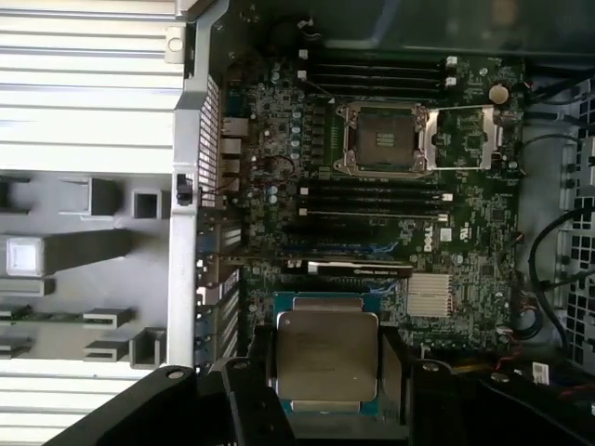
Query: Camera distance of the spot at 367,334?
Result: Roughly 16cm.
Query: Which of the two, the cpu at 328,358 or the spot at 256,34, is further from the camera?
Result: Probably the spot at 256,34.
Query: depth check: the spot at 249,413 beyond the spot at 579,223?
Result: no
Query: Tell me the distance from the camera to the spot at 95,133.
Result: It's about 40cm away.
Query: Guess how far the spot at 248,111 is from the lens.
Result: The spot at 248,111 sits about 37cm away.
Query: At what distance from the camera does the spot at 544,142 appear?
Result: Approximately 39cm.
